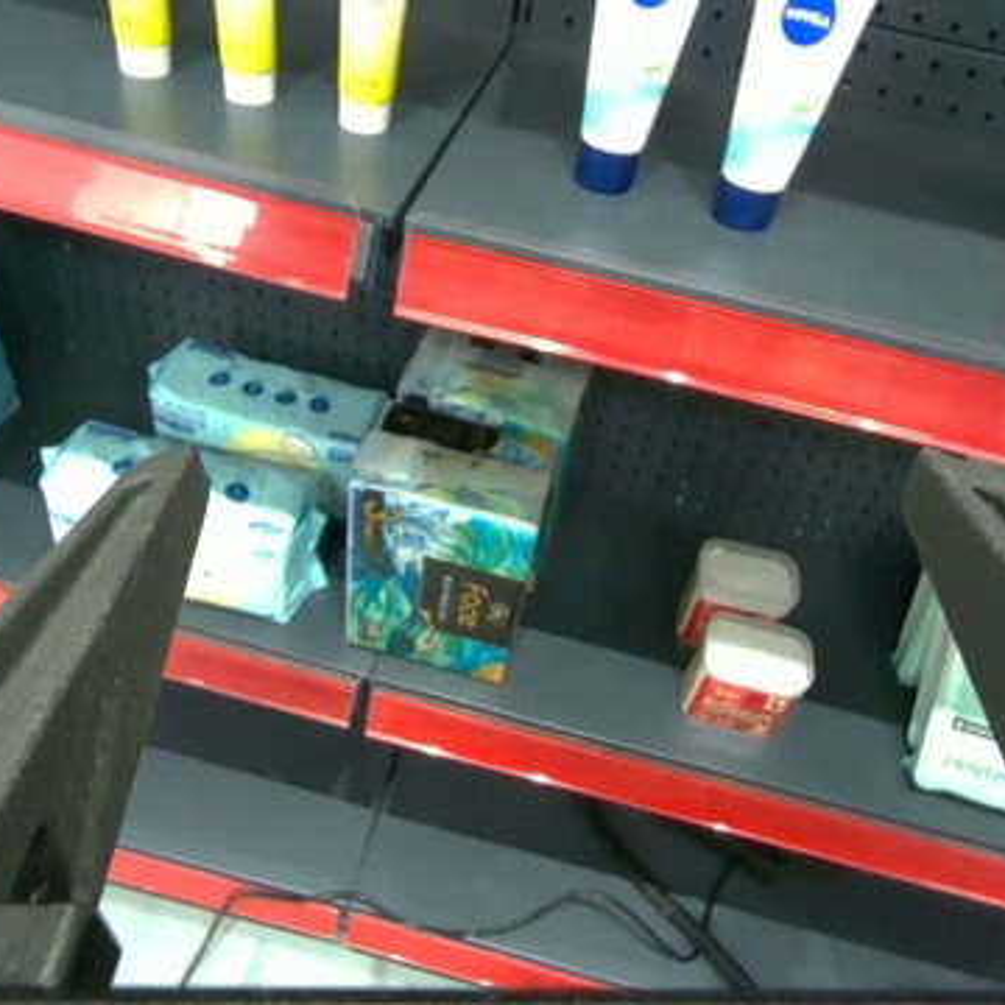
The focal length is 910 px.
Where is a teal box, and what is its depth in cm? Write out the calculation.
Pixel: (448, 506)
Endpoints: (350, 534), (528, 579)
Apparent span = sqrt((528 - 350)^2 + (579 - 534)^2) = 184 px
True span: about 12.9 cm
Distance from the camera = focal length * true span / apparent span = 910 * 12.9 / 184 = 63.8 cm
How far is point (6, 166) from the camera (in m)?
0.452
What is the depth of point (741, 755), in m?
0.729
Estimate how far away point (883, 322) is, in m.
0.433
